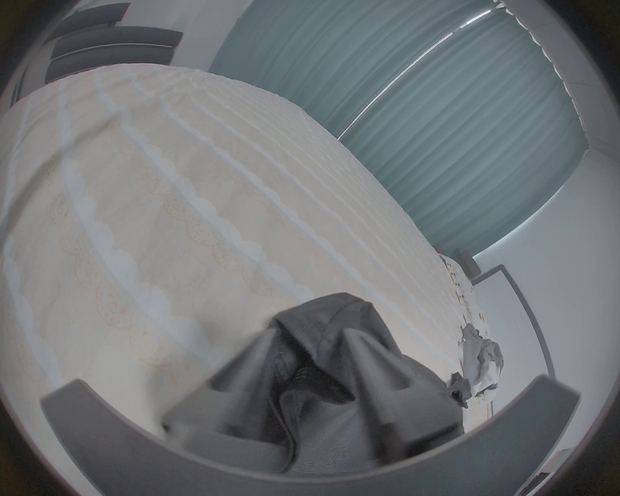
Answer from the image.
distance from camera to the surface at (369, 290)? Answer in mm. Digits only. 210
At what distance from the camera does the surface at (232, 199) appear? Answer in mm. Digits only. 147
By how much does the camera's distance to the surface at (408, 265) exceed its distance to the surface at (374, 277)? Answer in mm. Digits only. 155
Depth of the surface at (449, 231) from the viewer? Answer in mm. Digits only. 1282
